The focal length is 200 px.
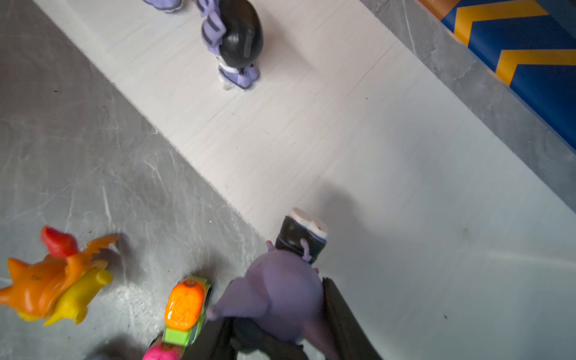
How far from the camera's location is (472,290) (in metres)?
0.152

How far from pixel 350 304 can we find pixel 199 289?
11.4 cm

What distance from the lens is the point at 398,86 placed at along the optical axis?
0.172m

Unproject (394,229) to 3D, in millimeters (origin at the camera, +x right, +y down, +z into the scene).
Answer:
(85, 39, 152)

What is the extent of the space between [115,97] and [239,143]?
0.157m

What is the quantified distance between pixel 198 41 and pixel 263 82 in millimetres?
58

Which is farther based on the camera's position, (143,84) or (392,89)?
(392,89)

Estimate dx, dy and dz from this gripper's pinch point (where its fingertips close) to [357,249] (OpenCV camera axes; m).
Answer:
(0.056, 0.001, 0.051)

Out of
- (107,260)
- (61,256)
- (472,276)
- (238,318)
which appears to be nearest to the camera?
(238,318)

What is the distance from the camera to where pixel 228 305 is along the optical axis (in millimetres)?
74

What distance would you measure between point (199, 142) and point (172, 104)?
0.033 m

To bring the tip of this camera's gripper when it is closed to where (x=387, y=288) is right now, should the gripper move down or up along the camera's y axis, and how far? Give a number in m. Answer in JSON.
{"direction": "down", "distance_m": 0.026}

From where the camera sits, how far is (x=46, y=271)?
0.481 feet

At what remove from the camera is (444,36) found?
275 millimetres

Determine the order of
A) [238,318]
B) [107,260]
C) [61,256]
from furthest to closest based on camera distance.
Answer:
[107,260]
[61,256]
[238,318]

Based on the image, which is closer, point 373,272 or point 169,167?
point 373,272

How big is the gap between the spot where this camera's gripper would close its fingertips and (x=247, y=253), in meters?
0.110

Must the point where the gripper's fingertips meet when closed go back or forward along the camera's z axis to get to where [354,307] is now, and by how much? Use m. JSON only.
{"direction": "forward", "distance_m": 0.045}

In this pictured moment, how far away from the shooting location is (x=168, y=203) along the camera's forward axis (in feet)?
0.639

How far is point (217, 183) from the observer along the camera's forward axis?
0.141 m

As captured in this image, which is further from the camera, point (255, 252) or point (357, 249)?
point (255, 252)

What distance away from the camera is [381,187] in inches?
6.13

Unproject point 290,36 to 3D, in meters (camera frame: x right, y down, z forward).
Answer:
(0.007, -0.106, 0.166)

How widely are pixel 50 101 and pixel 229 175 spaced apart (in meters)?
0.206

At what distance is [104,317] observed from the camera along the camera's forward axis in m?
0.173

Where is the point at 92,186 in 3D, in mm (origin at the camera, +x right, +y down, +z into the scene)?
(-176, 10, 188)

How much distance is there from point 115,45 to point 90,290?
17.0 cm
